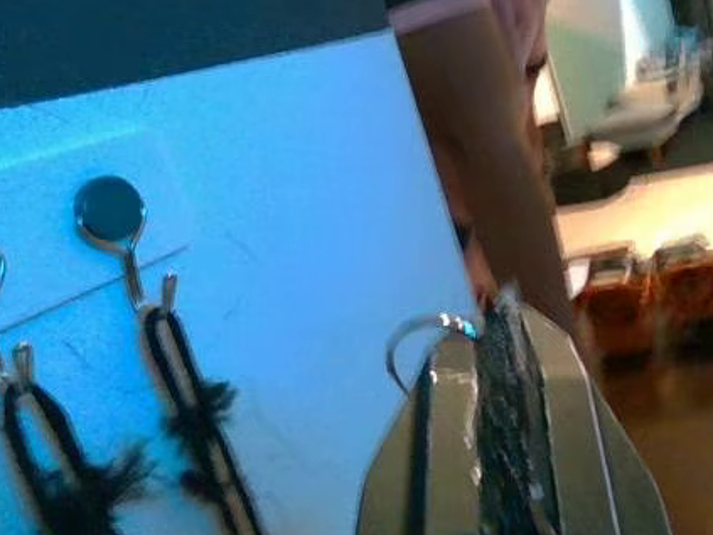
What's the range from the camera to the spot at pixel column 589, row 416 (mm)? about 82 mm
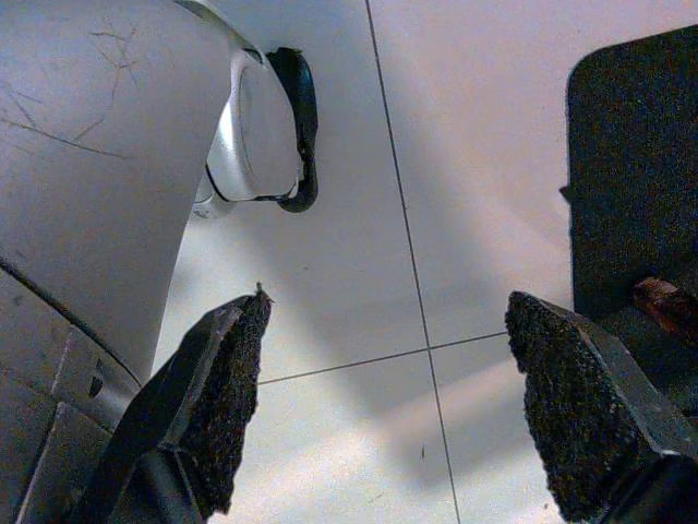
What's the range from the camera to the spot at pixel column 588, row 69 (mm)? about 563 mm
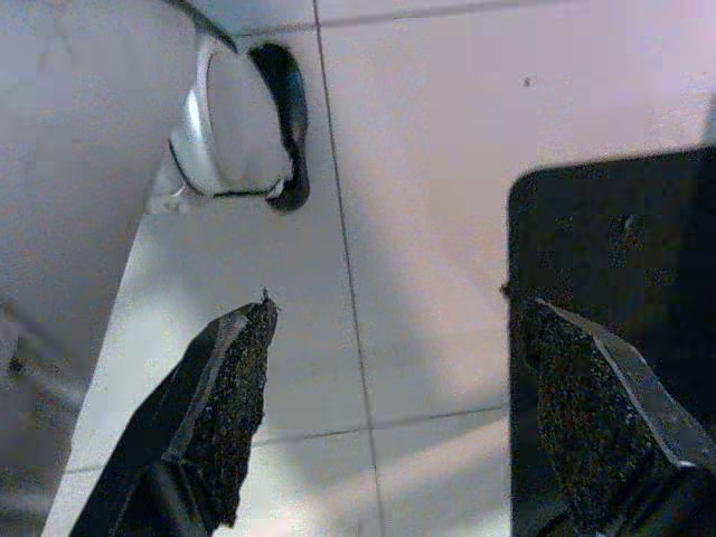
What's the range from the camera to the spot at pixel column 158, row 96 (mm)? about 162 mm
